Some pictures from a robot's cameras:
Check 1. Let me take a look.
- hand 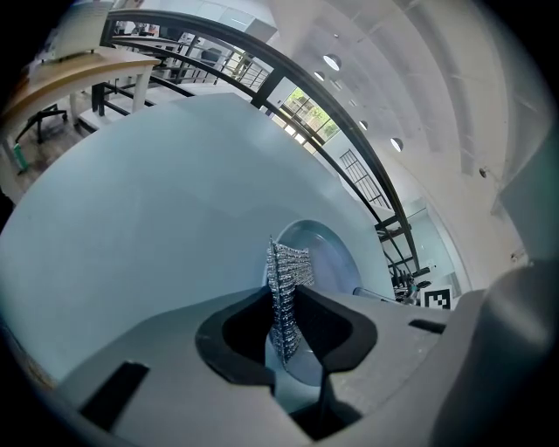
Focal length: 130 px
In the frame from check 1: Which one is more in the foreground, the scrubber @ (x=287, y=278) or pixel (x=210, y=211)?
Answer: scrubber @ (x=287, y=278)
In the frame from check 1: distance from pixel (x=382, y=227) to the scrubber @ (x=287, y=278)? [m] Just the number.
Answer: 1.438
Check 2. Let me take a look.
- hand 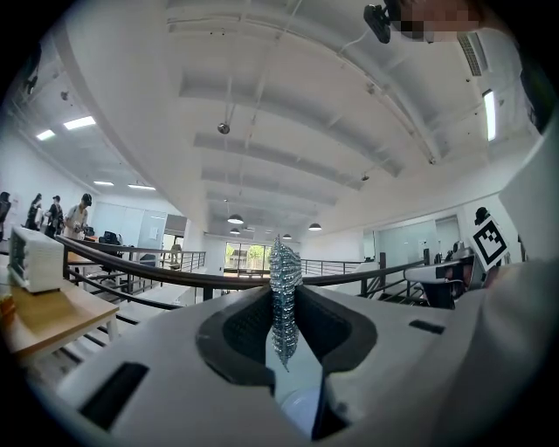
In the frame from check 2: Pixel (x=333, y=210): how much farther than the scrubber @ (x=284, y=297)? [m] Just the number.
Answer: 5.713
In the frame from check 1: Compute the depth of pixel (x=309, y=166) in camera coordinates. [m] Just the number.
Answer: 0.487
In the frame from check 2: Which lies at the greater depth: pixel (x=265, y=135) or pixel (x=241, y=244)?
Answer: pixel (x=241, y=244)
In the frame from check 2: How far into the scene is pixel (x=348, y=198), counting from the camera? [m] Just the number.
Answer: 5.240
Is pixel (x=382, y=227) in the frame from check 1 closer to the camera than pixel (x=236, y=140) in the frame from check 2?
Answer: yes
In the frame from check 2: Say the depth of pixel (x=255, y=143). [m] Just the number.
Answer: 3.064
